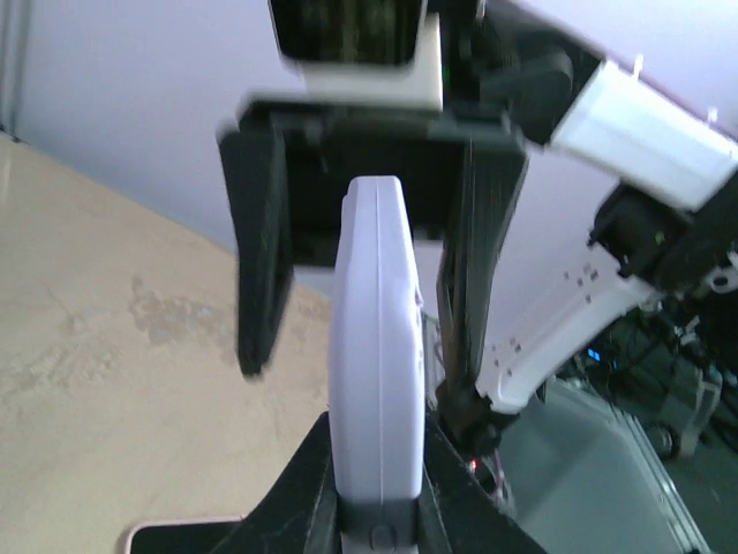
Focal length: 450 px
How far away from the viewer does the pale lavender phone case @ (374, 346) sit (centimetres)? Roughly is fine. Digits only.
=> 5
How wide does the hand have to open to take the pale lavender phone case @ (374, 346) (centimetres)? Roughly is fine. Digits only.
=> 1
